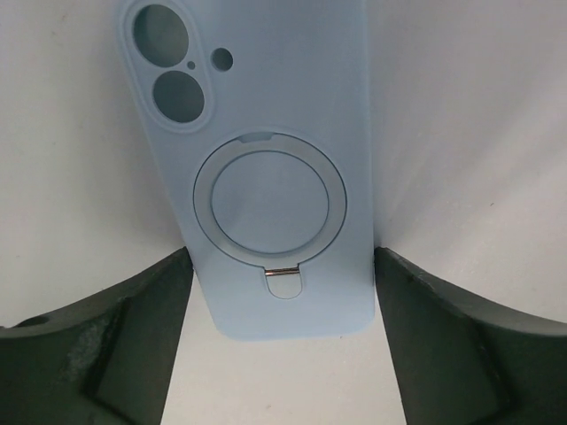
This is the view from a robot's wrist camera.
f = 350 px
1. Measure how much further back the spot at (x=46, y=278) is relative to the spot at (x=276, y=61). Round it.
That's about 6cm.
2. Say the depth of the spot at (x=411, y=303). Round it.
Roughly 10cm from the viewpoint.
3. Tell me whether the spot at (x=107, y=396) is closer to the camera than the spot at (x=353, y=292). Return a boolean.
True
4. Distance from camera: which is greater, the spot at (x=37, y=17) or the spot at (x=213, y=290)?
The spot at (x=213, y=290) is deeper.
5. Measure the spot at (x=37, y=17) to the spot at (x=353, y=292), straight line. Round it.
Best guess: 15cm.
